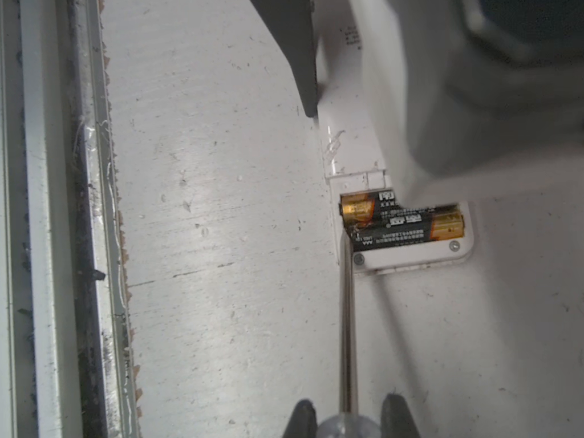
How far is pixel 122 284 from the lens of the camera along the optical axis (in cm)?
16.4

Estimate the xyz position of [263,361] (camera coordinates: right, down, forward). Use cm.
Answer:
(-1.0, 5.2, 15.1)

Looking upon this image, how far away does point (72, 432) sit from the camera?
0.156 meters

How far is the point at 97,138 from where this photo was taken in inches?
7.03

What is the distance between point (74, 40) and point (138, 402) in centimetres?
15.6

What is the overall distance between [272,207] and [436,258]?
0.224 ft

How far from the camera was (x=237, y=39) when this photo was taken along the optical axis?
0.180m

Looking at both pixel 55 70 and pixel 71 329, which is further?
pixel 55 70

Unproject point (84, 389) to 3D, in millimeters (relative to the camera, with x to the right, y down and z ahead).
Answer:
(-78, 61, 159)

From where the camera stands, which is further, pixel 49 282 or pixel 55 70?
pixel 55 70

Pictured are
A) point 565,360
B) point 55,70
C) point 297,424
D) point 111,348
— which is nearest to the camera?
point 297,424

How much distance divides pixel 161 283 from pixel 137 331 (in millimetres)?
19

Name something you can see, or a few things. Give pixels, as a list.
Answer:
- long steel-shafted screwdriver (348, 321)

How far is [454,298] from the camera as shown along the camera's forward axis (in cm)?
14.6

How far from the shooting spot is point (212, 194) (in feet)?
0.547

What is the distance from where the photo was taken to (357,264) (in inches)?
5.67

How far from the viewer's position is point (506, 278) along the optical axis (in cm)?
14.5

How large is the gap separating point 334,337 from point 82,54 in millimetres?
168
